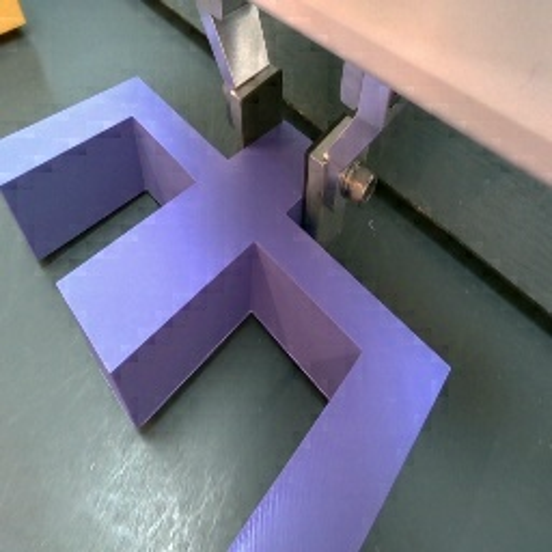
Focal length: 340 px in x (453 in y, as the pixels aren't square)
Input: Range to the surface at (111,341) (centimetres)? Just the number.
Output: 9
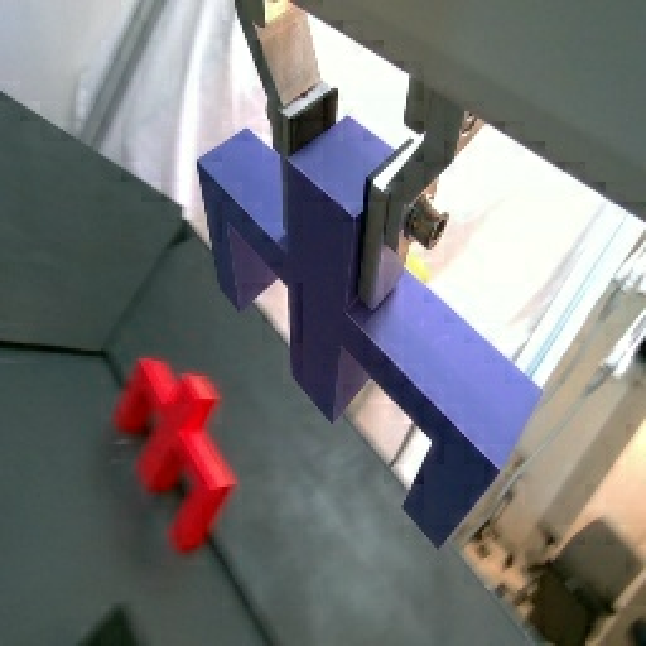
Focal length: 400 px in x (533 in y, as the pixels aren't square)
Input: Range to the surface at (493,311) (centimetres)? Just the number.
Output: 53
